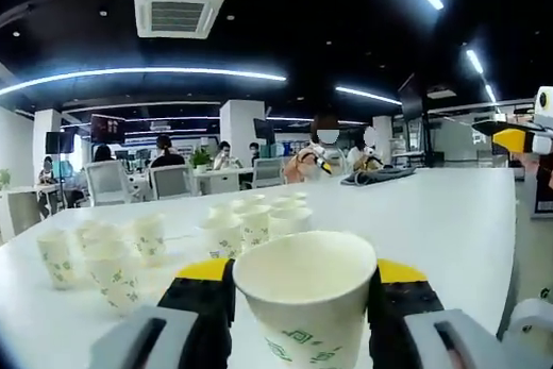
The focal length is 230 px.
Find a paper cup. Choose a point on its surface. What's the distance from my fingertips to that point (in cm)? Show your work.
Where the fingertips would meet: at (302, 246), depth: about 12.4 cm
Paper cup: at (286, 221), depth: about 32.1 cm
Forward = object depth - fingertip depth = 32.1 - 12.4 = 19.7 cm
Right of the fingertips: about -2.7 cm
Down from the fingertips: about 4.0 cm
Distance = sqrt(forward^2 + right^2 + down^2) = sqrt(19.7^2 + (-2.7)^2 + 4.0^2) = 20.3 cm
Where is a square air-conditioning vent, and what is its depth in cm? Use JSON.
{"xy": [166, 12], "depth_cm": 160.7}
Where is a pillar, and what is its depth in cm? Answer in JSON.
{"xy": [237, 115], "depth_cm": 580.3}
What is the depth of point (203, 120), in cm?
571.7
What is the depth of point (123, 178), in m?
1.508
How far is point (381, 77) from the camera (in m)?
4.540
